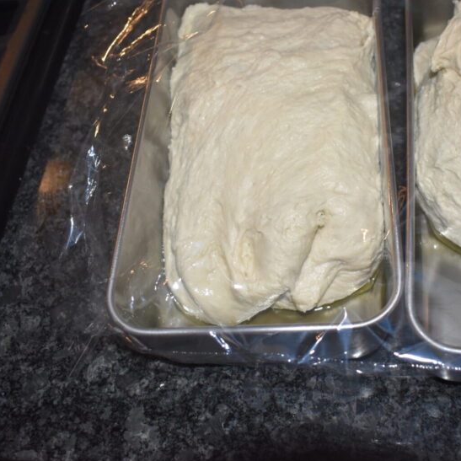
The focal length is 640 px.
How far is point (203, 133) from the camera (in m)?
0.351
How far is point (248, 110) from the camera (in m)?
0.347
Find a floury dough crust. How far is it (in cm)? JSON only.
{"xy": [273, 159], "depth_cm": 33.2}
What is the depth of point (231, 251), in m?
0.321
